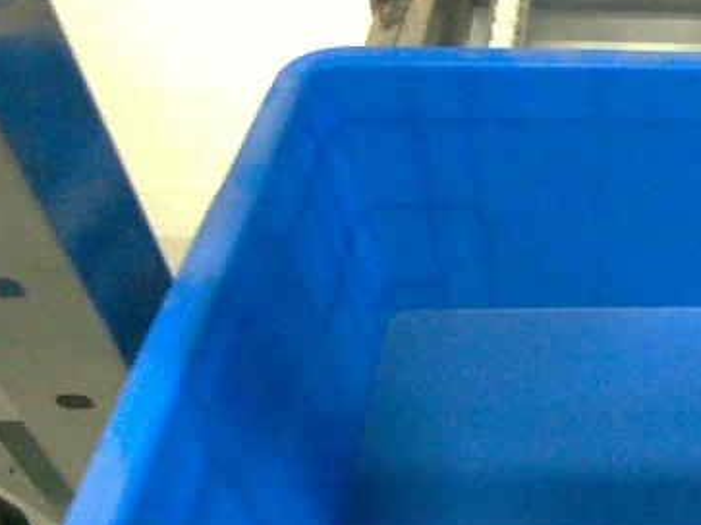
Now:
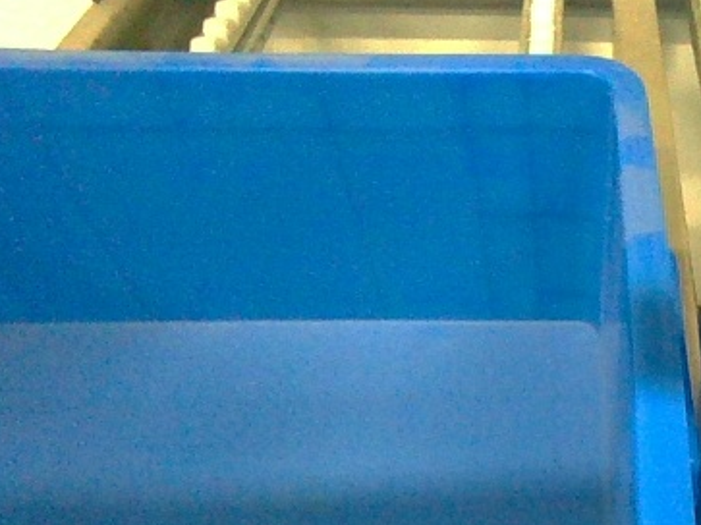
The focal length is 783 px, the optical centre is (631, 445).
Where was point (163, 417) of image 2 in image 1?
[650, 398]
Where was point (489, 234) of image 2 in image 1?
out of view
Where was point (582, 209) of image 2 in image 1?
out of view
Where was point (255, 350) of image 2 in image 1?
out of view
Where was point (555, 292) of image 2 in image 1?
out of view
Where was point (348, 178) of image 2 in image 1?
out of view
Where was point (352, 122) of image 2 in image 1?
out of view
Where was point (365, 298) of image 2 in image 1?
out of view
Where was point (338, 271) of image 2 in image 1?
out of view
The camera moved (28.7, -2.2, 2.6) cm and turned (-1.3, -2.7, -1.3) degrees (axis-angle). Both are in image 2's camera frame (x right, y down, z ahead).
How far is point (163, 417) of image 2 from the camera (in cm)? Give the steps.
Match in image 1: (650, 398)
Lens distortion: small
Without the rotation = (650, 398) rotated by (1.3, 2.7, 1.3) degrees = (688, 381)
Parallax in x = 688 - 163 = 525 px
Pixels from centre = 688 - 631 = 57 px
Depth = (focal length * move right - pixels from centre * move ahead) / parallax = (783 * 28.7 - 57 * 2.6) / 525 = (22472.1 - 148.2) / 525 = 22323.9 / 525 = 42.5 cm
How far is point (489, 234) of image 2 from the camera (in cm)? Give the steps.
Match in image 1: out of view, so can't triangulate
Depth by eye ≈ 41.1 cm
